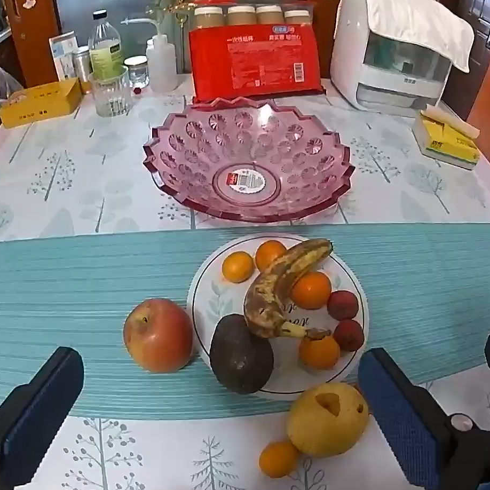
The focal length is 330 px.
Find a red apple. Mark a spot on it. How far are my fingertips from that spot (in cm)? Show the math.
Where the fingertips would meet: pixel (216, 343), depth ≈ 13.1 cm
Red apple: pixel (158, 328), depth ≈ 27.6 cm
Ahead = object depth − fingertip depth = 27.6 − 13.1 = 14.5 cm
Right of the fingertips ≈ -5.0 cm
Down from the fingertips ≈ 2.6 cm
Distance = √(ahead² + right² + down²) = √(14.5² + (-5.0)² + 2.6²) = 15.6 cm
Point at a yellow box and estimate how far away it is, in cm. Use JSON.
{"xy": [57, 99], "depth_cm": 57.8}
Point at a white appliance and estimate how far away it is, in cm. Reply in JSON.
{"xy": [380, 72], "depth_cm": 52.7}
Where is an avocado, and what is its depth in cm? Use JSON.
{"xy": [240, 357], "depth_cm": 26.6}
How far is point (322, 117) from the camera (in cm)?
59.3
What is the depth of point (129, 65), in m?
0.626
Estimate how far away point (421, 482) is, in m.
0.057
